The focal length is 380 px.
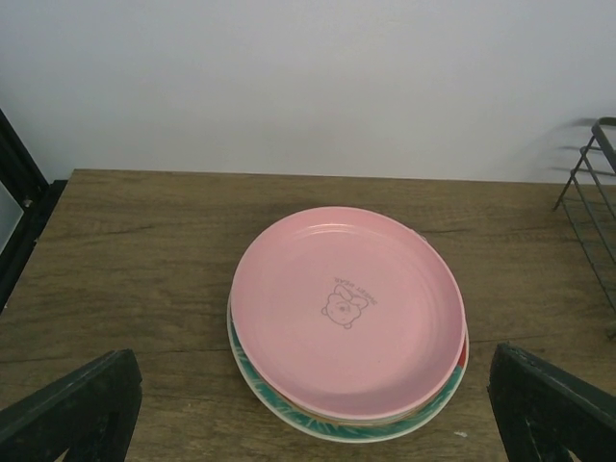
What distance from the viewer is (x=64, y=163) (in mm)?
452

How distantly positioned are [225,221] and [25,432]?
1.223 ft

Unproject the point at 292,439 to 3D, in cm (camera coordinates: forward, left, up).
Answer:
(29.4, 1.6, -16.1)

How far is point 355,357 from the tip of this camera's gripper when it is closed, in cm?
23.0

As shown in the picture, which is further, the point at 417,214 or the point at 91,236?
the point at 417,214

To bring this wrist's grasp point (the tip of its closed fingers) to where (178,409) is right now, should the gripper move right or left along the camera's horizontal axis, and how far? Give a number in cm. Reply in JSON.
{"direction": "left", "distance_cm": 10.8}

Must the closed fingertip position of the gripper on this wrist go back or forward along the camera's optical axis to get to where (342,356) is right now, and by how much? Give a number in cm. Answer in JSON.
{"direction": "forward", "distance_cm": 21.6}

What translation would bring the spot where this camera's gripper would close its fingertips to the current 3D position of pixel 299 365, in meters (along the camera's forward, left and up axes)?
(0.208, 0.010, -0.071)

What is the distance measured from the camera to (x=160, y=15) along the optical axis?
12.99 inches

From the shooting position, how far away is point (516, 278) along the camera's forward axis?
0.410 metres

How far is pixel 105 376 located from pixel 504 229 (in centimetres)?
46.8

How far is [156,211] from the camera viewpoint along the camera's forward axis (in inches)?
16.79

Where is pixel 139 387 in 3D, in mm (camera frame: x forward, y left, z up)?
(96, 45, -39)

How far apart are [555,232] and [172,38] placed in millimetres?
477

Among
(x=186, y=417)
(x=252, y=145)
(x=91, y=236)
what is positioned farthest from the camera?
(x=252, y=145)

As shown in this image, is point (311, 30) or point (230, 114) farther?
point (230, 114)

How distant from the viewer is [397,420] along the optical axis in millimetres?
278

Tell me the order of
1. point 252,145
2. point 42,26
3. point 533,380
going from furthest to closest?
1. point 252,145
2. point 42,26
3. point 533,380

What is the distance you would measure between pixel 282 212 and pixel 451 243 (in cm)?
19.9

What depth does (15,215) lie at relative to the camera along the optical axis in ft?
1.489

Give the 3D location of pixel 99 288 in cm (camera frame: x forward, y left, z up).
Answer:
(36.1, 20.5, -5.2)

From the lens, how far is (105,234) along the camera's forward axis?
1.314ft

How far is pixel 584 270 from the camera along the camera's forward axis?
42.5 centimetres

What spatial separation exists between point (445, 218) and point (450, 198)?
0.037m

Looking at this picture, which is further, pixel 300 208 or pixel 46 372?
pixel 300 208

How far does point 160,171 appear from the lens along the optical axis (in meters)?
0.466

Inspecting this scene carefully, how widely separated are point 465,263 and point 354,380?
0.199 metres
